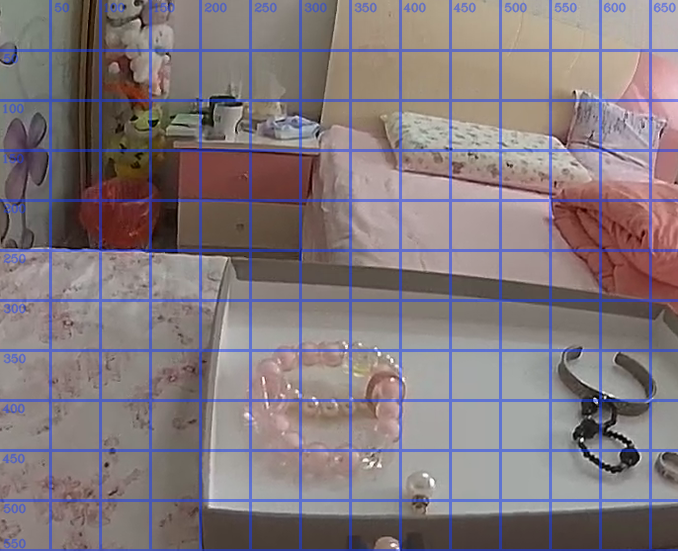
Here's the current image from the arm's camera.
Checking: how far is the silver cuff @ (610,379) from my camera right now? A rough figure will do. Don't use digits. Thirty-seven centimetres
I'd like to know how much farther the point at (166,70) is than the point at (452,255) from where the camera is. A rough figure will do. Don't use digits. Sixty-eight centimetres
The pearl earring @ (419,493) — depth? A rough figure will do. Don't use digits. Twenty-five centimetres
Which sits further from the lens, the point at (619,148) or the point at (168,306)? The point at (619,148)
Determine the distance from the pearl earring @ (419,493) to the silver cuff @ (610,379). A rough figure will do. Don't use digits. Nineteen centimetres
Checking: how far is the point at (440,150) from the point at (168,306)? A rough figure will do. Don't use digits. One hundred fifty-five centimetres
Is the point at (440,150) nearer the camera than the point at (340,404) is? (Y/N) N
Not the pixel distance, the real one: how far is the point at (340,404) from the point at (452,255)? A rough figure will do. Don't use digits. One hundred six centimetres
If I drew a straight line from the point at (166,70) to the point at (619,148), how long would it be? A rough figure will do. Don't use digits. One hundred sixty-seven centimetres
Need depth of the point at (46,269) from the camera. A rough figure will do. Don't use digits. Forty-two centimetres
